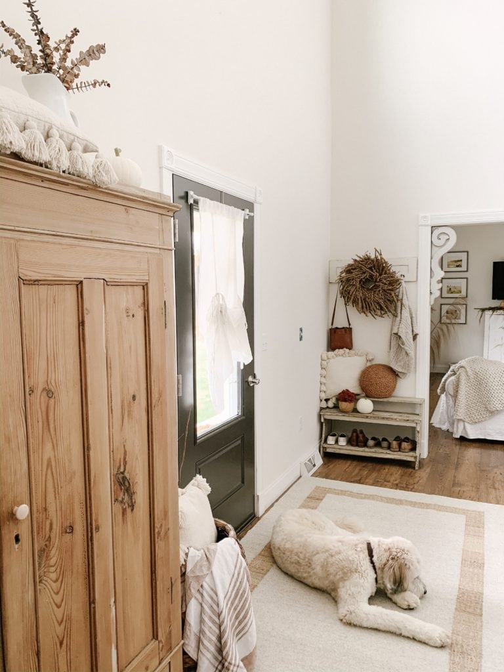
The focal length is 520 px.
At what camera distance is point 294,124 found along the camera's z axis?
12.8 ft

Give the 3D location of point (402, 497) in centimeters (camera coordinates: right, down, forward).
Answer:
(108, 116, 374)

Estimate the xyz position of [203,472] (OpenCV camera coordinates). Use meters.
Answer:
(-0.26, 0.71, 2.74)

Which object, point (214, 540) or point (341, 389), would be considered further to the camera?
point (341, 389)

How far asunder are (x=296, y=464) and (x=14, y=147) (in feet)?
11.4

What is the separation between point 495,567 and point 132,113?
112 inches

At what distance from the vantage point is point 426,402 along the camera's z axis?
4.71 metres

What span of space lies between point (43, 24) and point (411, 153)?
363 cm

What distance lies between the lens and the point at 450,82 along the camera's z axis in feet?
14.6

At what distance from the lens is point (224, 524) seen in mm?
2318

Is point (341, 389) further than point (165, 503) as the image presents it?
Yes

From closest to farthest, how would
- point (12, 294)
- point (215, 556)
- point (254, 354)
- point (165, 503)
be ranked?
1. point (12, 294)
2. point (165, 503)
3. point (215, 556)
4. point (254, 354)

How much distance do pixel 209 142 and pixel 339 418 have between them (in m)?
2.74

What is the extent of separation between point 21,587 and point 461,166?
4504 millimetres

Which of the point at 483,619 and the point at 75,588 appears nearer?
the point at 75,588

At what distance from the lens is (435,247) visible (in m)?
4.68

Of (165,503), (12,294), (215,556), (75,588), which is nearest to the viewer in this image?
(12,294)

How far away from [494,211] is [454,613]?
325 cm

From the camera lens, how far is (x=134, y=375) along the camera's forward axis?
1452mm

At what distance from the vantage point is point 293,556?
2.61 metres

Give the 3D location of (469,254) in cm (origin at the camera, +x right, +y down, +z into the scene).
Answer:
(362, -136, 871)

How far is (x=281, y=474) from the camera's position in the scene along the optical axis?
3.81 meters

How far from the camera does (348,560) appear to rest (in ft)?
7.84
